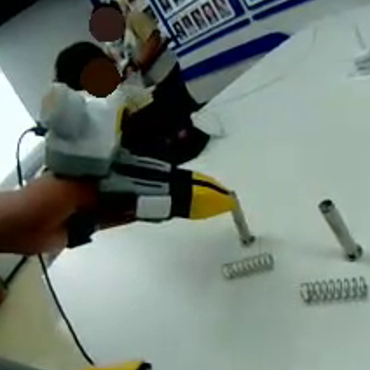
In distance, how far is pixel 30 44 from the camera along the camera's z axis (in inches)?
165.83

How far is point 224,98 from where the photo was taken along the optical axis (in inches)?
36.43

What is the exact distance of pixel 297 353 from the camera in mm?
234

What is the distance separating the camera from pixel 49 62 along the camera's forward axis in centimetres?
436.1

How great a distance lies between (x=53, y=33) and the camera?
4.361 m

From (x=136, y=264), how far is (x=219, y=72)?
341.9 centimetres

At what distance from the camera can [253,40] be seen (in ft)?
9.873

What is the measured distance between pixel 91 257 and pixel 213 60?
10.713 feet

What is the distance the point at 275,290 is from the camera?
298 millimetres

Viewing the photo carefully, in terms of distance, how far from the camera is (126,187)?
12.31 inches

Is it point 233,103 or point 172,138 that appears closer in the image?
point 172,138

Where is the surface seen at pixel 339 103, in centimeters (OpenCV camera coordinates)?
(22.6, -12.5, 50.5)

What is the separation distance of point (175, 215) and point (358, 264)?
165mm

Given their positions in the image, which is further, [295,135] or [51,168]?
[295,135]

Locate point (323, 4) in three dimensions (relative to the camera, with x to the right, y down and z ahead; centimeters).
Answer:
(88.9, -130.9, 226.2)

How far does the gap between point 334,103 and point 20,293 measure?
3.859 metres

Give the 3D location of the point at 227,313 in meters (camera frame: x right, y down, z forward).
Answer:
(0.033, 0.114, 0.315)

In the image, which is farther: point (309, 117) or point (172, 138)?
point (172, 138)

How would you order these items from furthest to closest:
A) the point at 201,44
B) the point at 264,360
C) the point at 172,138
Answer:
1. the point at 201,44
2. the point at 172,138
3. the point at 264,360

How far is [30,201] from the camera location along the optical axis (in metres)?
0.300

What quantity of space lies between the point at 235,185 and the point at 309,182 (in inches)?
5.07

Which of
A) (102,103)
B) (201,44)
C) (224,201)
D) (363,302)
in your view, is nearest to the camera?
(363,302)

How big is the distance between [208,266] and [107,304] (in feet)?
0.575
